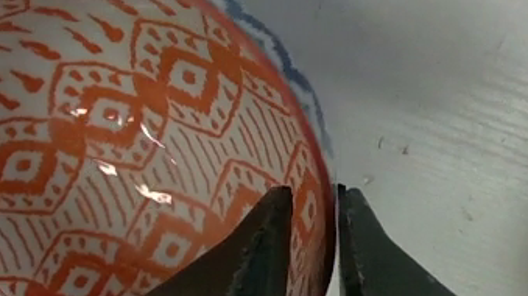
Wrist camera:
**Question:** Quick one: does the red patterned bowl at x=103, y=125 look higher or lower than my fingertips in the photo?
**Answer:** higher

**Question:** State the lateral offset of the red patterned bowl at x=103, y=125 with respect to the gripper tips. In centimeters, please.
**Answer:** 6.1 left

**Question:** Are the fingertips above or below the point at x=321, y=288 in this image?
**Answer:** above

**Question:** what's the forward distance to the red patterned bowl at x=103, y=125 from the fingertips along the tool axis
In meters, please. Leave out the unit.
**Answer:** 0.038

